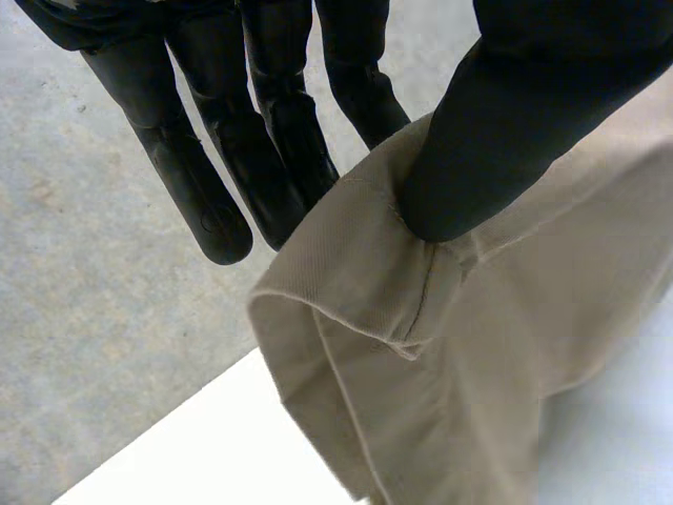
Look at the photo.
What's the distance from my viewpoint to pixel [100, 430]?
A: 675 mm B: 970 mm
A
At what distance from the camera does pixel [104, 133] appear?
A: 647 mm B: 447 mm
A
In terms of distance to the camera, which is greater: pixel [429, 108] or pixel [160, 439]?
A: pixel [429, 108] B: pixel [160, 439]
A
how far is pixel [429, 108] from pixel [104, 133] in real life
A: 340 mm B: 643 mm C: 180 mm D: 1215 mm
B
